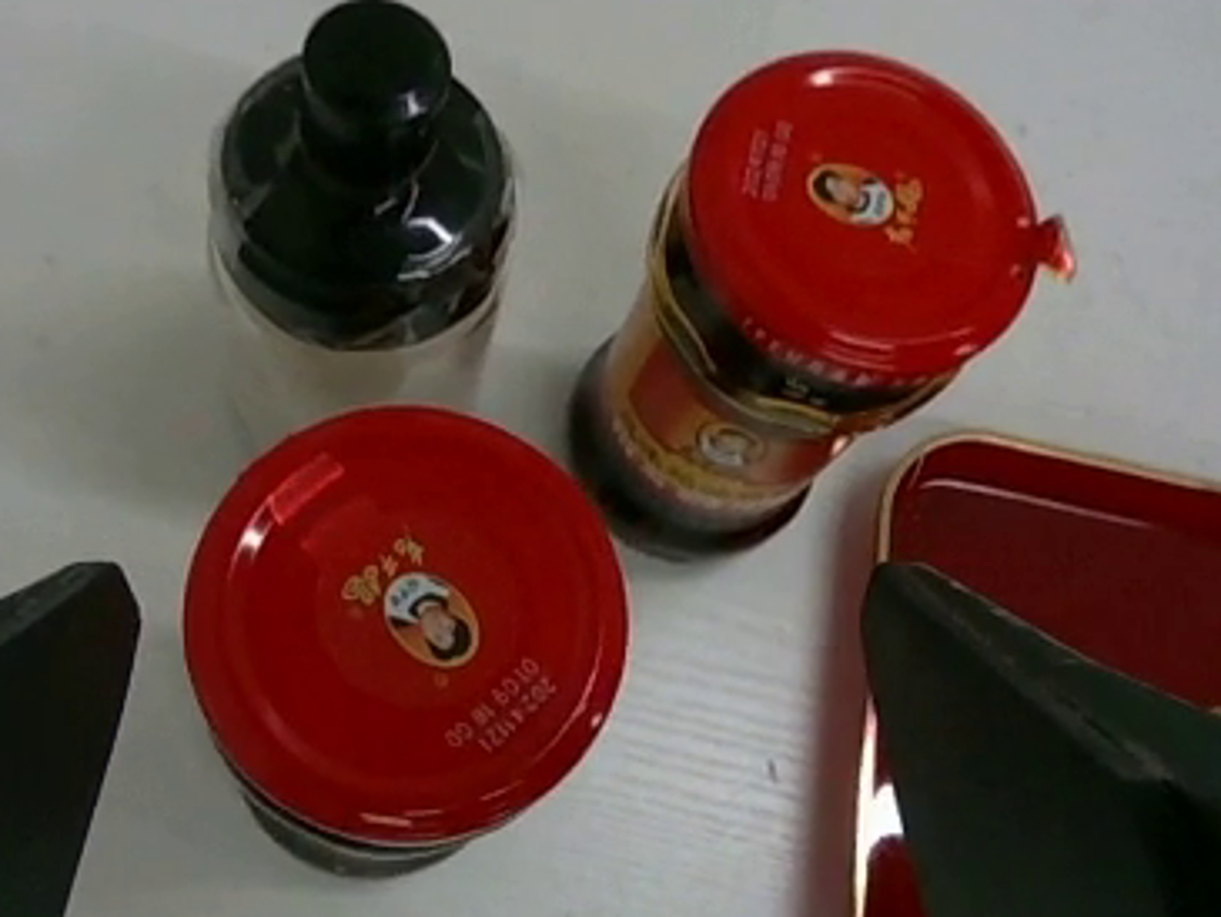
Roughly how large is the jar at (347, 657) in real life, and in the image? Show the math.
True size ≈ 6.8 cm
Opposite edges: (212, 732), (599, 519)
Apparent size = √((599 - 212)² + (732 - 519)²) = 442 px
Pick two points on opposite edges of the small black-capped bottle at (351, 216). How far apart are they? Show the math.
True size ≈ 5.7 cm
Opposite edges: (211, 234), (513, 197)
Apparent size = √((513 - 211)² + (234 - 197)²) = 304 px
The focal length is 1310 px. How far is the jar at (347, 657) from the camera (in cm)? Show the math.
Distance = focal length · true size / apparent size = 1310 · 6.8 / 442 = 20.2 cm
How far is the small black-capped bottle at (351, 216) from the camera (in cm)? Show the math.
Distance = focal length · true size / apparent size = 1310 · 5.7 / 304 = 24.6 cm
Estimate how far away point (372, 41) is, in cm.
21.5
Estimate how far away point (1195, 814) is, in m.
0.076
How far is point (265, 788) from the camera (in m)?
0.185
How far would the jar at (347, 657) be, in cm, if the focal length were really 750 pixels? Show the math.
Distance = focal length · true size / apparent size = 750 · 6.8 / 442 = 11.5 cm
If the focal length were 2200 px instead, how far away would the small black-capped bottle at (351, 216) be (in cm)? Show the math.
Distance = focal length · true size / apparent size = 2200 · 5.7 / 304 = 41.2 cm
